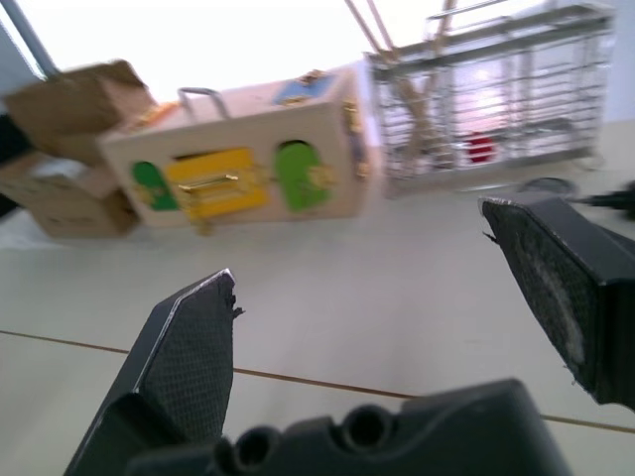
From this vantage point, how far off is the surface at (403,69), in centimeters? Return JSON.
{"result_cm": 37.0}
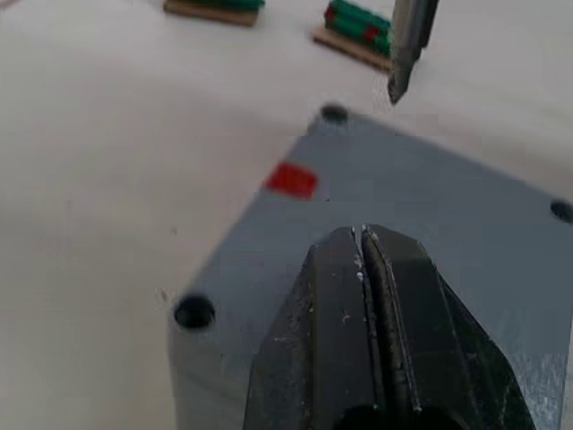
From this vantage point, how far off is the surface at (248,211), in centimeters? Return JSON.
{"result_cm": 12.1}
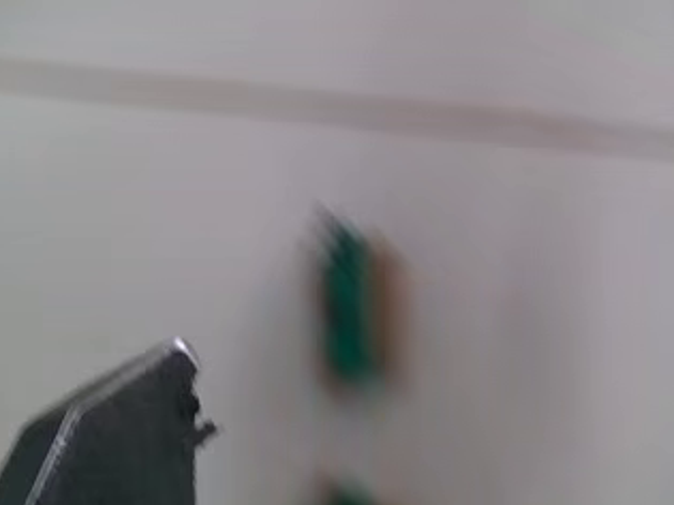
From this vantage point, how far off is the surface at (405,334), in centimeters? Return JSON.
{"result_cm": 22.8}
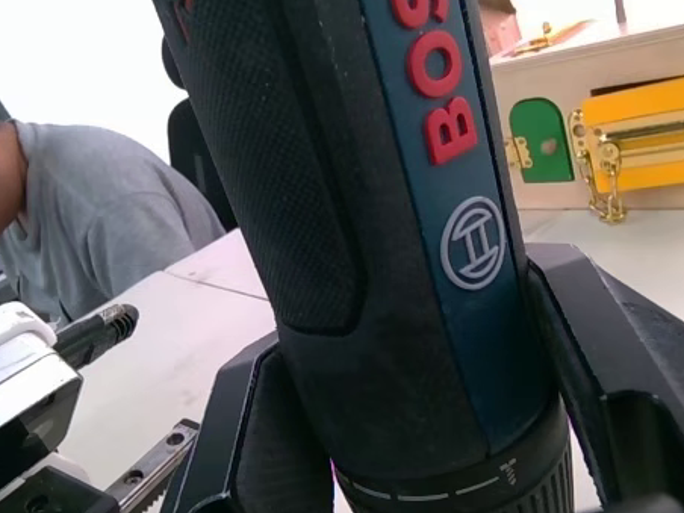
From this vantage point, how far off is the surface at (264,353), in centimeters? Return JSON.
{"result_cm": 8.2}
